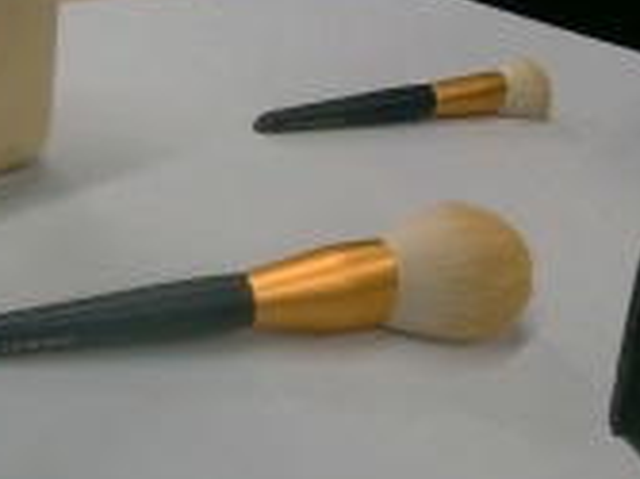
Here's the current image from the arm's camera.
For the surface at (231, 331) versus the surface at (362, 220), the deeper object is the surface at (362, 220).
For the surface at (159, 55) versus the surface at (17, 189), the deeper object is the surface at (159, 55).
For the surface at (381, 431) versus the surface at (243, 109), the deeper object is the surface at (243, 109).
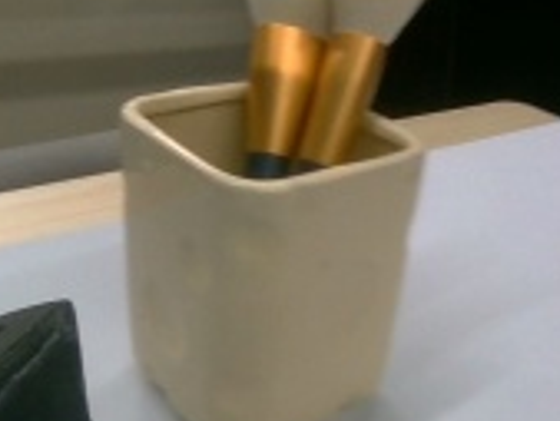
For the surface at (213, 124) versus the surface at (220, 240), the deeper object is the surface at (213, 124).
For the surface at (538, 376) versus the surface at (140, 180), the deeper object is the surface at (538, 376).
For the surface at (518, 280) versus the surface at (144, 124), the deeper object is the surface at (518, 280).
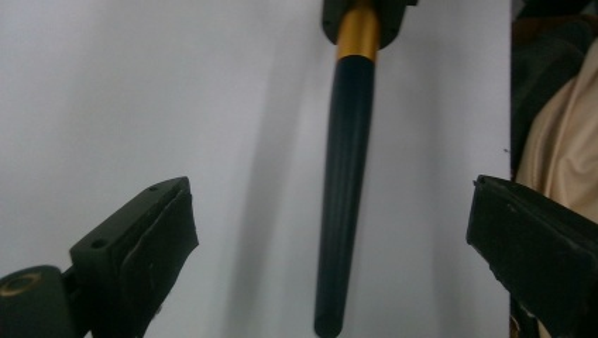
For the surface at (514, 275) versus the surface at (154, 180), the deeper object is the surface at (154, 180).
